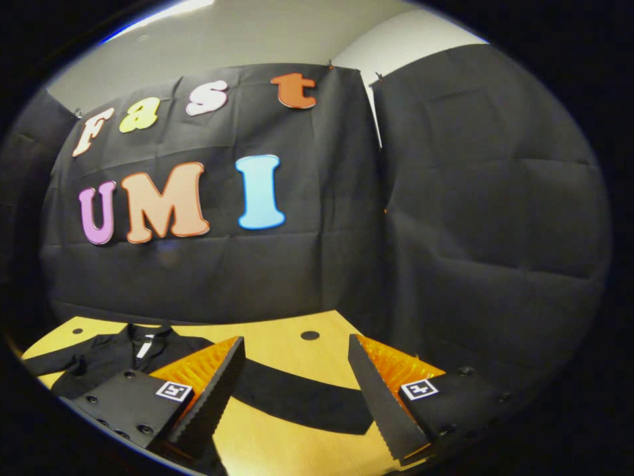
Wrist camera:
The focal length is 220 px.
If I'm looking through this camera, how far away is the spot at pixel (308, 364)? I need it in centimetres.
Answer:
The spot at pixel (308, 364) appears at a camera distance of 40.0 cm.
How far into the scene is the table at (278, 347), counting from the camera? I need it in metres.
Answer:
From where the picture was taken, the table at (278, 347) is about 0.474 m away.
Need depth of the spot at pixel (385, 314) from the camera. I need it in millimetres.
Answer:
The spot at pixel (385, 314) has a depth from the camera of 875 mm.
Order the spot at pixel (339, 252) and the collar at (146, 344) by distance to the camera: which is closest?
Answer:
Comparing the spot at pixel (339, 252) and the collar at (146, 344), the smaller distance from the camera belongs to the collar at (146, 344).
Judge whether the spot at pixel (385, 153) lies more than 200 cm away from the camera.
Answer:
Nope
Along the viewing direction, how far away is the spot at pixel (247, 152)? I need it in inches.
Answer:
Relative to the camera, the spot at pixel (247, 152) sits at a depth of 29.1 in.
